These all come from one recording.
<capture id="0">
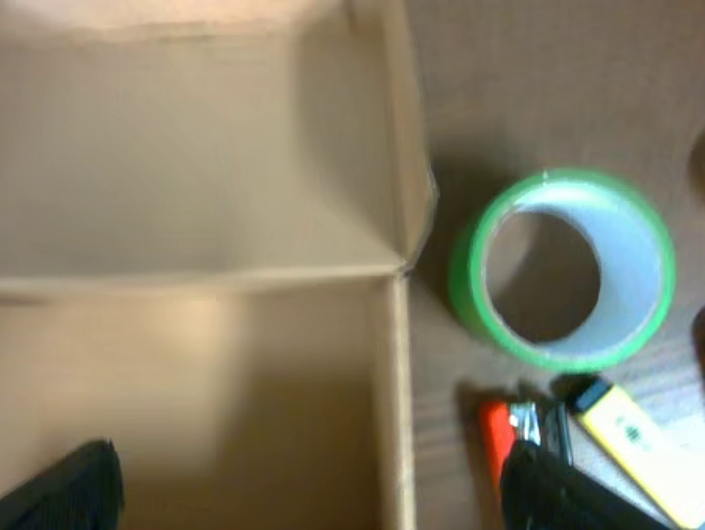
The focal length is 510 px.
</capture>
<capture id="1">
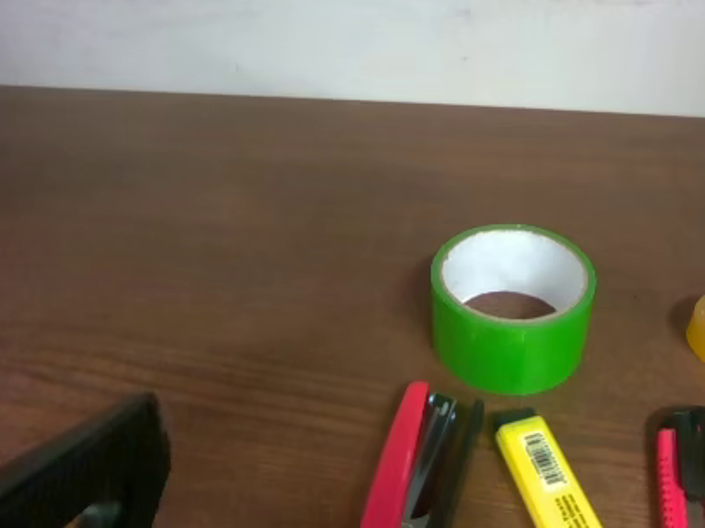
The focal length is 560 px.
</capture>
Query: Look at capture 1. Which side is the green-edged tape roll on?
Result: right
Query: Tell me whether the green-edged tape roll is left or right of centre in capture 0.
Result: right
